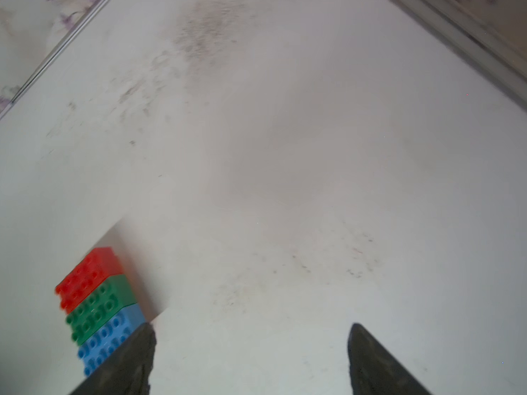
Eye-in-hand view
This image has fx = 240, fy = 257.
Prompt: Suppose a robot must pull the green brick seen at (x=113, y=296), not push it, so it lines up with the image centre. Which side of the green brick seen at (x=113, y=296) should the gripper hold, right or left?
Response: right

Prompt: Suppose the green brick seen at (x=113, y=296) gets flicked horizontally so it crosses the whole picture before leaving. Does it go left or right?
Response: right

